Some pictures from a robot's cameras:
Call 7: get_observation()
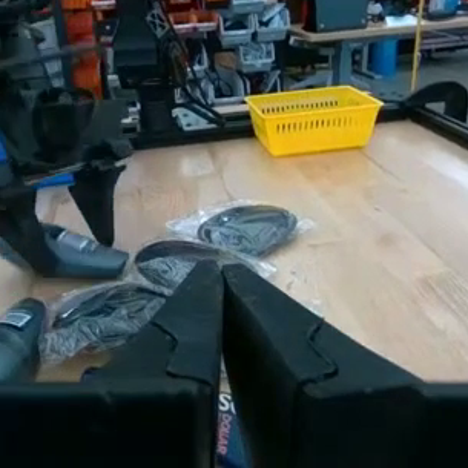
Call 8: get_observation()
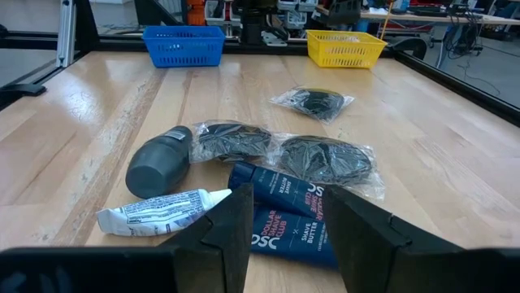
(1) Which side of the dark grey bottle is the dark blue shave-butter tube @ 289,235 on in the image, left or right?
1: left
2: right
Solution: 2
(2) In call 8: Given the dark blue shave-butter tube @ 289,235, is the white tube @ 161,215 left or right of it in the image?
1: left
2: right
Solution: 1
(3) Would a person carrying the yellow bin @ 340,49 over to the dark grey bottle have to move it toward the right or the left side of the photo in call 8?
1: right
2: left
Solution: 2
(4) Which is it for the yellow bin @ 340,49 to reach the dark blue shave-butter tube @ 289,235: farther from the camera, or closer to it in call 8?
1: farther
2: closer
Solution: 2
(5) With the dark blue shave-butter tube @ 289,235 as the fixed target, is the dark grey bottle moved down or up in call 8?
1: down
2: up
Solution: 1
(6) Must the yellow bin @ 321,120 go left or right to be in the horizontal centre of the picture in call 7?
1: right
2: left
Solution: 2
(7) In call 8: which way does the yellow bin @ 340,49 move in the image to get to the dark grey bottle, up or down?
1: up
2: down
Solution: 2
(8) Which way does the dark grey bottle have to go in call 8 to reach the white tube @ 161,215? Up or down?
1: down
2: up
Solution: 1
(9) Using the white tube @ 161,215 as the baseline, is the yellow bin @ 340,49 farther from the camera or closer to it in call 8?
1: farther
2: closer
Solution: 1
